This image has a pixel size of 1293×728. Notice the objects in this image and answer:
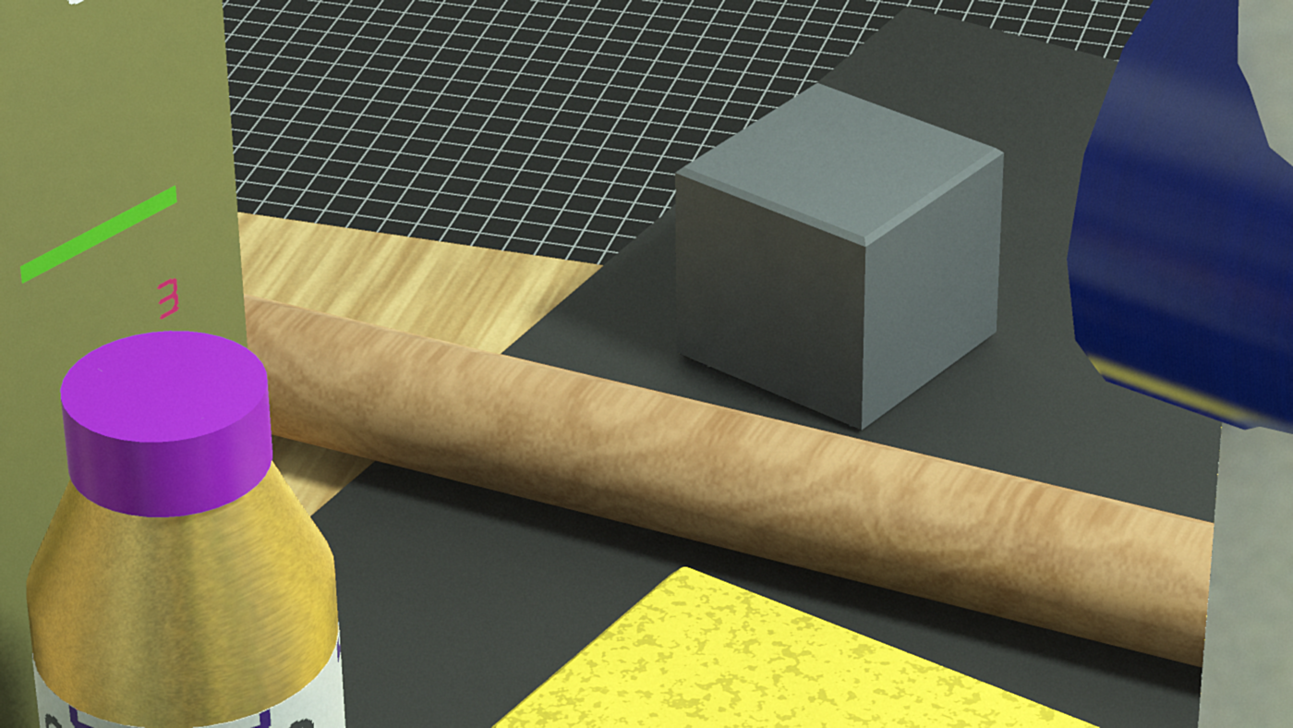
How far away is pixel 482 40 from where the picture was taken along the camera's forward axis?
2804 mm

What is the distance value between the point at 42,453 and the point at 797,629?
0.422ft

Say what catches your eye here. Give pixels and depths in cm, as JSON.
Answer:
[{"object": "bottle", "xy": [180, 552], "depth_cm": 59.0}]

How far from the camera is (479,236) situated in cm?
258.1

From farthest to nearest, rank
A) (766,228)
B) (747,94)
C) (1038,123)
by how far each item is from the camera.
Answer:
(747,94), (1038,123), (766,228)

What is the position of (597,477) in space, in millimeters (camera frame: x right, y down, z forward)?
(-9, 21, 744)

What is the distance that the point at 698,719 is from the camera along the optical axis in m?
0.658

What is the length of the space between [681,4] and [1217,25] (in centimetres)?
238.6

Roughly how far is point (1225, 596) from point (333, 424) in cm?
29.2

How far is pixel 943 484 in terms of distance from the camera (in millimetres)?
723

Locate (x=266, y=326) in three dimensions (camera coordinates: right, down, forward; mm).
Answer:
(-72, -7, 771)

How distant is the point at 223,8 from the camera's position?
2848mm

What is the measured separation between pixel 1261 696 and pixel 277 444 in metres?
0.322

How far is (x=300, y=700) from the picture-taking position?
607 millimetres

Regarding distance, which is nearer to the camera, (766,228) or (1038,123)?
(766,228)

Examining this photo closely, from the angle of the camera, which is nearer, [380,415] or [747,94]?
[380,415]

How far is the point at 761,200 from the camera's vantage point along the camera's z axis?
0.774m

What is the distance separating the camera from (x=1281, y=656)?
0.496 m
